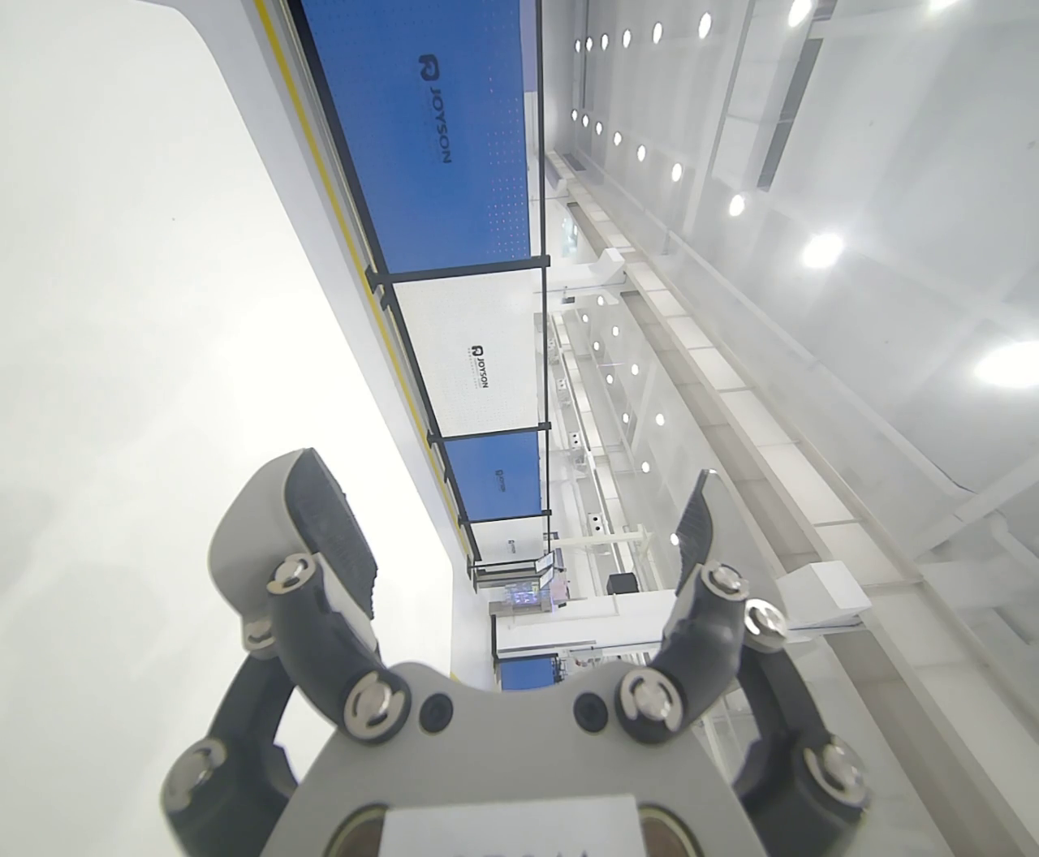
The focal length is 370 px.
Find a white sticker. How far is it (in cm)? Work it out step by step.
Pixel: (575, 825)
Edge pixels: (384, 826), (639, 826)
Span in pixels = 639 - 384 = 255 px
True span ≈ 3.3 cm
Depth = focal length × true span / span in pixels = 370 × 3.3 / 255 = 4.8 cm
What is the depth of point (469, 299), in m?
2.085
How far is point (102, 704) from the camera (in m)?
0.171
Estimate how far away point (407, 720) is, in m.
0.059
